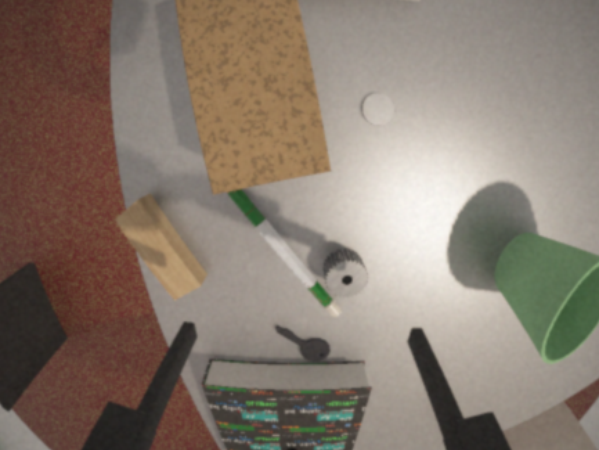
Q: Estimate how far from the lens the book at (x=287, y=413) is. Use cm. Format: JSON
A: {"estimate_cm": 20.4}
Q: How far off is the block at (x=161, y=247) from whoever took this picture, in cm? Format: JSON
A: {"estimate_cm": 16.6}
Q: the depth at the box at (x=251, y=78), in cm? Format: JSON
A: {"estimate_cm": 10.0}
